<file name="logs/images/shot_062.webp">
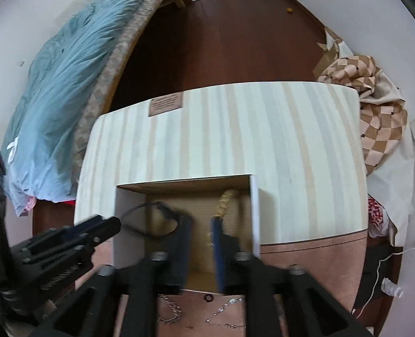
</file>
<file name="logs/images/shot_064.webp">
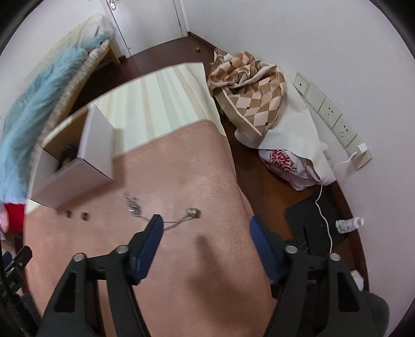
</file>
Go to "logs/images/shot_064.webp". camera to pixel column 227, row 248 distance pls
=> From the lens, pixel column 227, row 248 is about 157 mm away.
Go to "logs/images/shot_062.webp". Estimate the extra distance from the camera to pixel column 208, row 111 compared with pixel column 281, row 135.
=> Seen from the camera, pixel column 208, row 111 lies further off than pixel column 281, row 135 by about 47 mm.
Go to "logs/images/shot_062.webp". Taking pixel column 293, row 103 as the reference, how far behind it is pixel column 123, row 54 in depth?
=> With pixel column 293, row 103 set to zero depth, pixel column 123, row 54 sits at 308 mm.
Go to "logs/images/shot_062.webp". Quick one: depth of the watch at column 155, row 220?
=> From where the picture was taken, the watch at column 155, row 220 is about 258 mm away.
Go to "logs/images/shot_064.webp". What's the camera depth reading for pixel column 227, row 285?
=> Looking through the camera, pixel column 227, row 285 is about 140 mm away.
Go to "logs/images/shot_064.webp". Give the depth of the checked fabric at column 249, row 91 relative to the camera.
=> The estimated depth of the checked fabric at column 249, row 91 from the camera is 607 mm.
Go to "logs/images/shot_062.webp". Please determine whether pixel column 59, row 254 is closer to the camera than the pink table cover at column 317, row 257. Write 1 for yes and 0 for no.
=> 1
